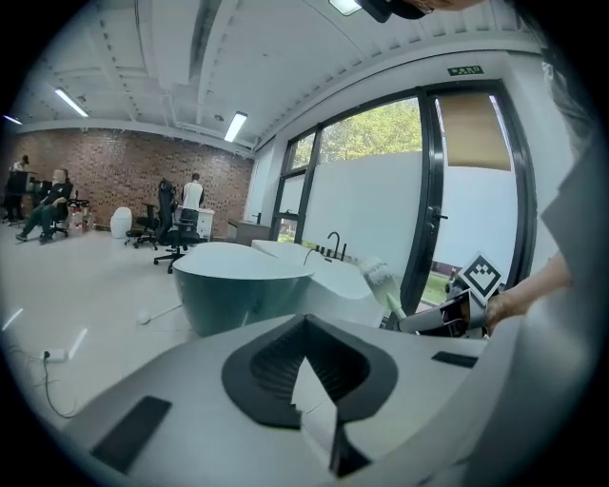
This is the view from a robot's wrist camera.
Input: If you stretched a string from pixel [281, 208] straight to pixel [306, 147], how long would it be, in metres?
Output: ~1.47 m
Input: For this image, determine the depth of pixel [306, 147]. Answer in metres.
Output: ~2.79 m
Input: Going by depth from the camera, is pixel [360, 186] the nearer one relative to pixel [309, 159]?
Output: Yes
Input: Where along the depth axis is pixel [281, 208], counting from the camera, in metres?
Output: ~3.26 m
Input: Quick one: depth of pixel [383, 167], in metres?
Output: ~1.54 m
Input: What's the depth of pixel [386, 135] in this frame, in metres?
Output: ~1.48 m
